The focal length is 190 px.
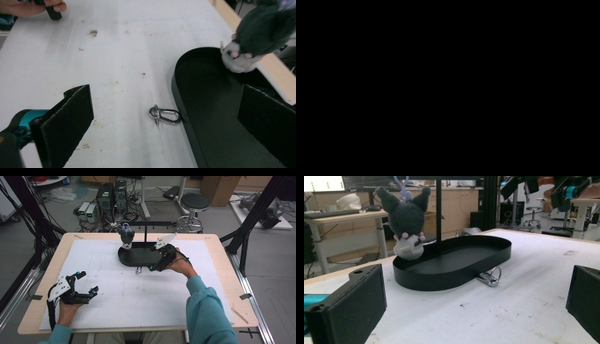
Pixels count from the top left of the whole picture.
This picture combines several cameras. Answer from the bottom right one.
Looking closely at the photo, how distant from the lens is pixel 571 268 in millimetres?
372

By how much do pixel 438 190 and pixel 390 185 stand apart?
66.18 inches

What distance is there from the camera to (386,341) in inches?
7.98

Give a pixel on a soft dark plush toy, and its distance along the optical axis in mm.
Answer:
(407,222), 331 mm

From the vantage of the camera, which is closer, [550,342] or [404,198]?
[550,342]

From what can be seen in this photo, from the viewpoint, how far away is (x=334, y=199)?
2090 mm

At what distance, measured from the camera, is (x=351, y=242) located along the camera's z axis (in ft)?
5.823

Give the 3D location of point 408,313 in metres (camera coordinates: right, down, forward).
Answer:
(-0.057, 0.070, 0.248)

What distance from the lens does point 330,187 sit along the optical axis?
1484mm

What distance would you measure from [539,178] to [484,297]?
23.3cm

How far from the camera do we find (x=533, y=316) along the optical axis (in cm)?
23.4

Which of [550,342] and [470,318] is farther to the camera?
[470,318]

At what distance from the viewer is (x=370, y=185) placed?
1.764 m

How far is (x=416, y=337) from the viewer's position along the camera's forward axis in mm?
208

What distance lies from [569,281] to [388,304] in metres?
0.297

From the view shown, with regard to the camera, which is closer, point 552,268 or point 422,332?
point 422,332

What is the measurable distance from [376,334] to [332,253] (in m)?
1.759

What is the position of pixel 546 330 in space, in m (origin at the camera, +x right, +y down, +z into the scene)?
(0.107, 0.079, 0.210)
